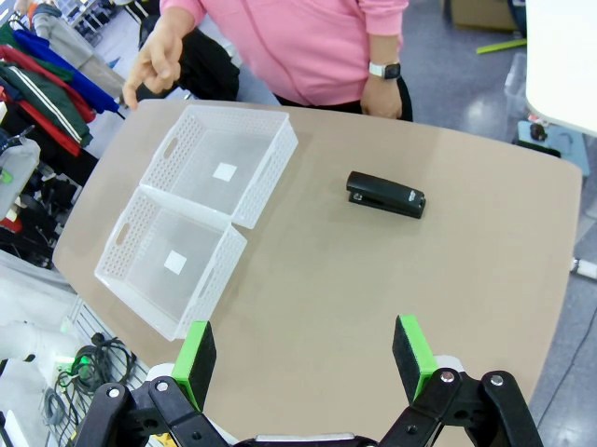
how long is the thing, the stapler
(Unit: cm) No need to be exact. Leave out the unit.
12
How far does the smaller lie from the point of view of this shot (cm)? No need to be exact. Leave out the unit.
56
